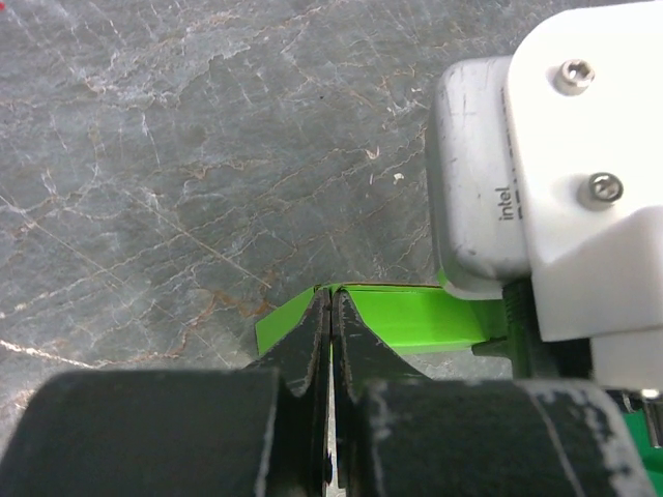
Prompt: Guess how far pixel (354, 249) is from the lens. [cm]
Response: Maybe 26.2 cm.

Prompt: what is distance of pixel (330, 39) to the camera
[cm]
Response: 28.4 cm or so.

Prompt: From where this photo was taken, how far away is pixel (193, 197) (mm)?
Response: I'd estimate 223 mm.

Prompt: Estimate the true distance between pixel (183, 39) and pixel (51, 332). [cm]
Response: Just about 17.5 cm.

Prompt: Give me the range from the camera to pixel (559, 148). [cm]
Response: About 6.2 cm.

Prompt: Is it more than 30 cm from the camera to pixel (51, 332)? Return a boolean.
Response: false

